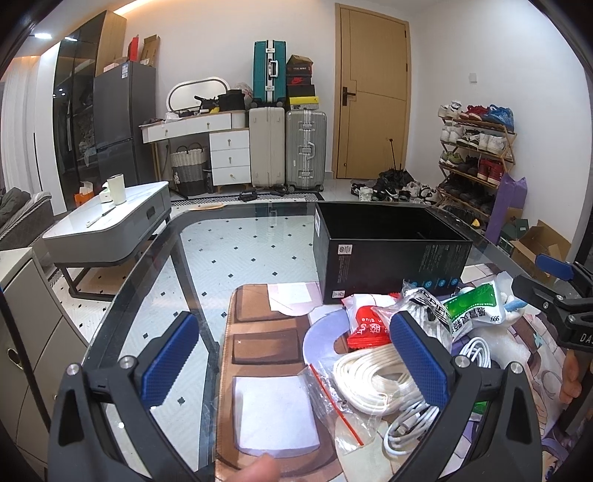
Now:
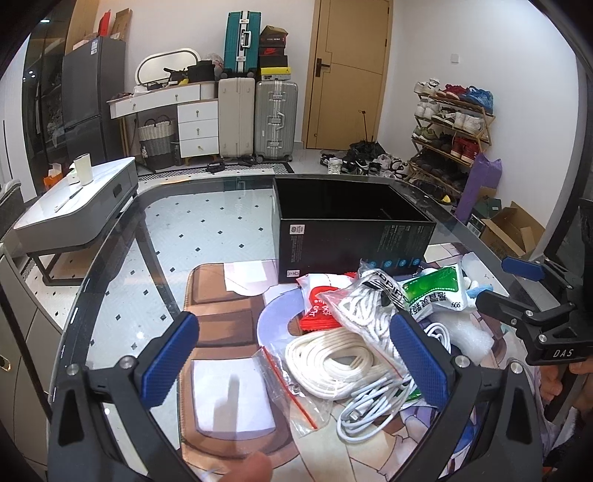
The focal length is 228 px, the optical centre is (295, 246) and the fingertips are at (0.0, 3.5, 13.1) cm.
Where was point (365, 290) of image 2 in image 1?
[413, 306]
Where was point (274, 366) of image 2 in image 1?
[321, 383]
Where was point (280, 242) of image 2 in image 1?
[328, 263]
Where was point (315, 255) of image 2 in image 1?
[360, 275]
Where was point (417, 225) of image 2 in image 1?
[455, 244]
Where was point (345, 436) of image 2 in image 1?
[392, 451]
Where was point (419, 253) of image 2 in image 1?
[457, 272]
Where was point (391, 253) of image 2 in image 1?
[431, 273]
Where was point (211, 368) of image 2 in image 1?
[254, 385]
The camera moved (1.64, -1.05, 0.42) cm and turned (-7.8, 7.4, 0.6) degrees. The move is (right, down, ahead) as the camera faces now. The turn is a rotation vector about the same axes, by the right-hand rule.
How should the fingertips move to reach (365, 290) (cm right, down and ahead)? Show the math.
In image 1: (413, 306)
Lens distortion: too large to triangulate
Depth ≈ 16.7 cm
Right of the camera ≈ 5.4 cm
Down from the camera ≈ 3.4 cm
Offset = (right, down, depth) - fingertips = (5.4, 3.4, 16.7) - (0.0, 3.5, 13.1) = (5.4, -0.1, 3.6) cm
Between the fingers? no
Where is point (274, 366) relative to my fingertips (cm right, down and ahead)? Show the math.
In image 1: (321, 383)
Lens distortion: too large to triangulate
Depth ≈ 15.3 cm
Right of the camera ≈ -1.6 cm
Down from the camera ≈ 9.0 cm
Offset = (right, down, depth) - fingertips = (-1.6, 9.0, 15.3) - (0.0, 3.5, 13.1) = (-1.6, 5.5, 2.2) cm
Between the fingers? no
